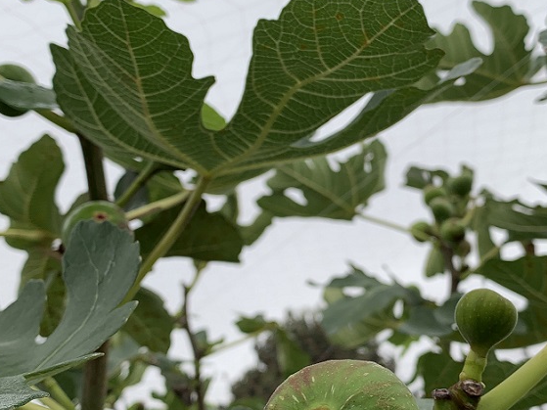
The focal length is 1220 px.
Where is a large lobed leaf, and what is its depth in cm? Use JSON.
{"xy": [279, 87], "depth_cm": 48.0}
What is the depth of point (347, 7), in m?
0.423
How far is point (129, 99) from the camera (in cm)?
48.8
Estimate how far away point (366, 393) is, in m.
0.316
